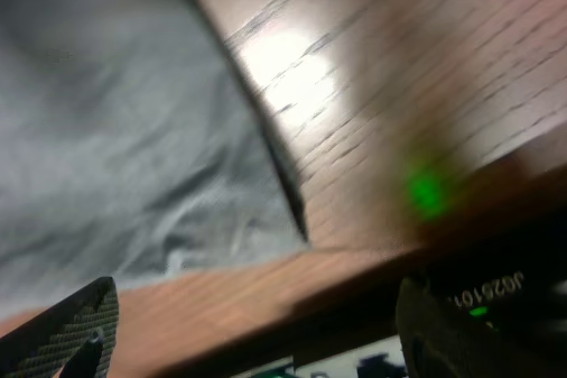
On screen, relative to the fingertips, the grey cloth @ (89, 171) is higher.
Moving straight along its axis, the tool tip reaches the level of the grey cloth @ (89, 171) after 5.0 centimeters.
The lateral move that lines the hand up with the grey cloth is 6.2 centimeters left.
